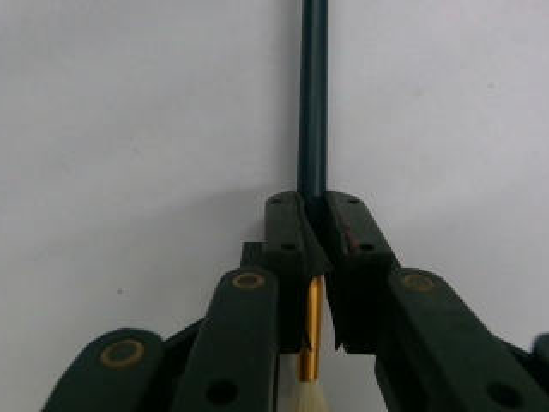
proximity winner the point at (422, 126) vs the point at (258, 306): the point at (258, 306)
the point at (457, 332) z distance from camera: 2.4 in
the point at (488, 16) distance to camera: 4.4 in
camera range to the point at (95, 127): 4.1 in
